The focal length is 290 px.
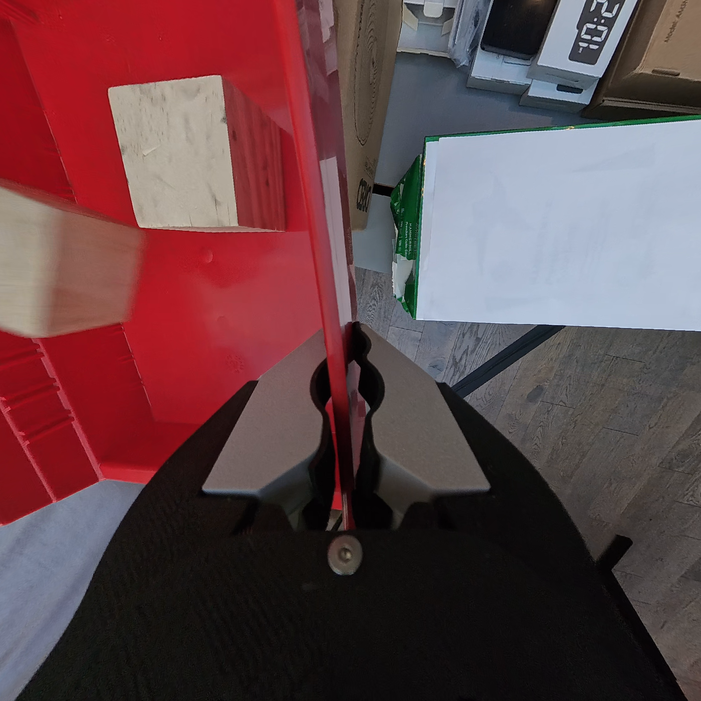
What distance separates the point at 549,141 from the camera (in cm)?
41.5

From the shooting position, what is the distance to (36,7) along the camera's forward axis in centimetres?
15.3

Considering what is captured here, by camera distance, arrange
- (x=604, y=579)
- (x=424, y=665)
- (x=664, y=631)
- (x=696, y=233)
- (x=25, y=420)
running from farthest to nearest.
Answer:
(x=664, y=631)
(x=604, y=579)
(x=696, y=233)
(x=25, y=420)
(x=424, y=665)

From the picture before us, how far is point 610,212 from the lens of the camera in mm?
432

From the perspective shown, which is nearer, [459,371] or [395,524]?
[395,524]

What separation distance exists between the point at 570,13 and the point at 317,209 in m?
0.649

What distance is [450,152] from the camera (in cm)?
43.9

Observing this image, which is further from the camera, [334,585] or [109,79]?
[109,79]

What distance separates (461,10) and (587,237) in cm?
38.3

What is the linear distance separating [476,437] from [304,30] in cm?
11.1

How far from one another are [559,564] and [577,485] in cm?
212.5

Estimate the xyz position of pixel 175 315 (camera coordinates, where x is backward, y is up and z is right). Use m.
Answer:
(-0.209, 0.024, -0.124)

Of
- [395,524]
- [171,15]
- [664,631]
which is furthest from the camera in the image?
[664,631]

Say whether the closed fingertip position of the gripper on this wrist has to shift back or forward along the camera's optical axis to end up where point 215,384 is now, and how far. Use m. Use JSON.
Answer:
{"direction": "forward", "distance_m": 0.069}

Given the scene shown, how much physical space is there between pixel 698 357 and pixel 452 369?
1025mm

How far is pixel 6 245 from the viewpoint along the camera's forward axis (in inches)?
4.89

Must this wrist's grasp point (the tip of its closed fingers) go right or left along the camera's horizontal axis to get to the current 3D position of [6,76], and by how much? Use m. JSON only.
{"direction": "left", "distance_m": 0.188}

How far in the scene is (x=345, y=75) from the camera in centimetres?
29.5

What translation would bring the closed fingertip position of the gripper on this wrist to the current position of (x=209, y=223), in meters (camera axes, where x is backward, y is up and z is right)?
(0.027, 0.041, -0.059)

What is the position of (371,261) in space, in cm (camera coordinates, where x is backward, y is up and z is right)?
(-68.7, 20.9, 4.8)

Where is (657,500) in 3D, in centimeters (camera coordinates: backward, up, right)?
(-158.2, -80.8, 165.1)

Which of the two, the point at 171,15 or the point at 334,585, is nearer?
the point at 334,585

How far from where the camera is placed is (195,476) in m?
0.067

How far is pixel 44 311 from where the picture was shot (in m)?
0.137

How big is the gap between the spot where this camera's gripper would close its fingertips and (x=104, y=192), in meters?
0.181

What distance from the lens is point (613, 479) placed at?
5.187 ft

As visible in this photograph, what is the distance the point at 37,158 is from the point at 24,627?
422 millimetres
